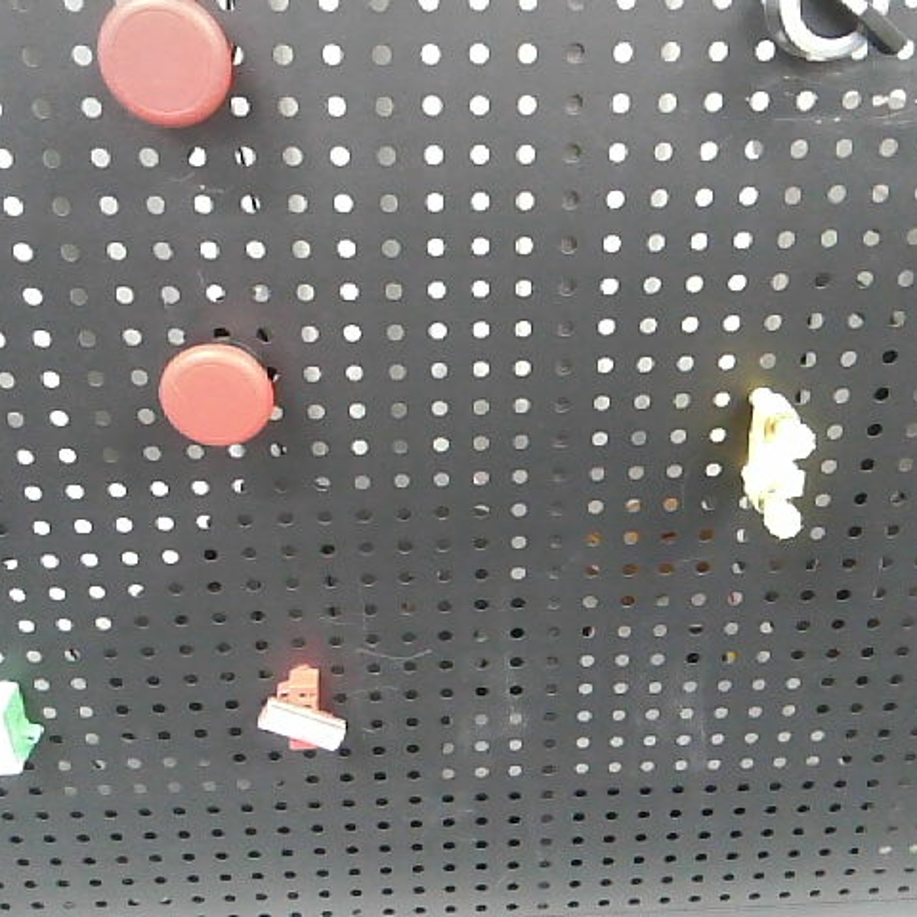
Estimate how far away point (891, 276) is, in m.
0.35
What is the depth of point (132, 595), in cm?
39.2
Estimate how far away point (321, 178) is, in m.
0.32
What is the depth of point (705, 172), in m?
0.33
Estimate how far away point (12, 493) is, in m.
0.37
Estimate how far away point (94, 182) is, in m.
0.32
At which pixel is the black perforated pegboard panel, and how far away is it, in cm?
(514, 283), 34.2 cm
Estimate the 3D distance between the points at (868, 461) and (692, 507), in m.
0.07
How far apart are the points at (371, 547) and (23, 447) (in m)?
0.14
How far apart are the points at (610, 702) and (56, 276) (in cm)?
29.1
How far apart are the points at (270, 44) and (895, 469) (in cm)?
29.0
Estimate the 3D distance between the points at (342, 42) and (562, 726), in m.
0.30
